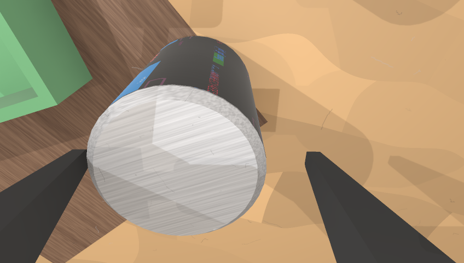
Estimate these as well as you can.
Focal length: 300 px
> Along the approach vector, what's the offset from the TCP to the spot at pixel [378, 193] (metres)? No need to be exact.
0.10 metres
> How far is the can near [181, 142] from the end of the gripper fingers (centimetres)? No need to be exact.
2 centimetres
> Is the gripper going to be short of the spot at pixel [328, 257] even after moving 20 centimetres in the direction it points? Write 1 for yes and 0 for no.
0
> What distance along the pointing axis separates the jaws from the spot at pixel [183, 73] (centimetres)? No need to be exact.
1 centimetre
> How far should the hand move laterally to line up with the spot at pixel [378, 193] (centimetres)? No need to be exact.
15 centimetres right
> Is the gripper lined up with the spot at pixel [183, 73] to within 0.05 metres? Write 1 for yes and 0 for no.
1
